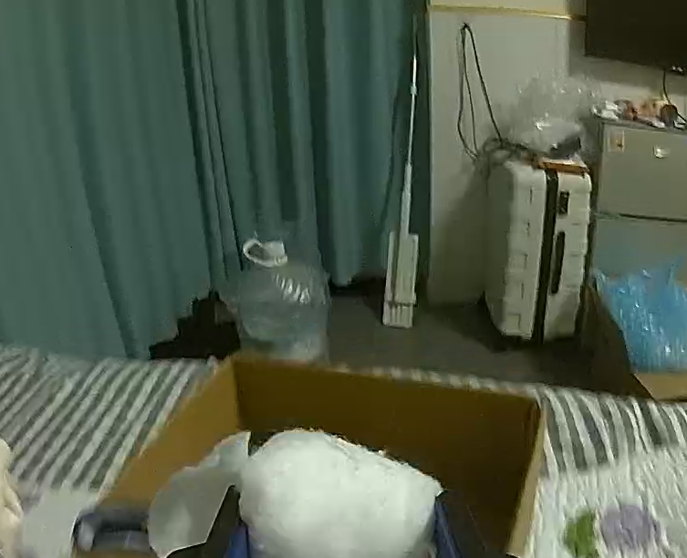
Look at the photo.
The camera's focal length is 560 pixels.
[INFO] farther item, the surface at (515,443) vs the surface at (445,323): the surface at (445,323)
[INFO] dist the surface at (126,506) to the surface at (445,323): 1.91 metres
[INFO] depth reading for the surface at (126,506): 0.26 metres
